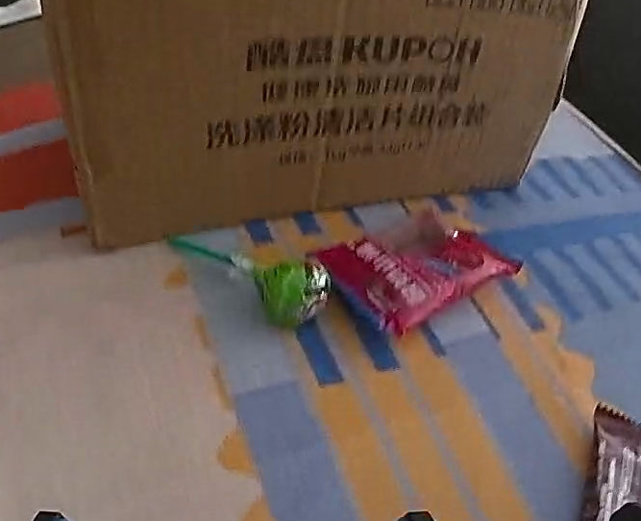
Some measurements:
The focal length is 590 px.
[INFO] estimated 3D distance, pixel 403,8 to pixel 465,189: 11.9 centimetres.
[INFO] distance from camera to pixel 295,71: 22.0 centimetres.
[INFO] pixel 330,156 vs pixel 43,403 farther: Pixel 330,156.
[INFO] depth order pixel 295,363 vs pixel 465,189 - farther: Pixel 465,189.
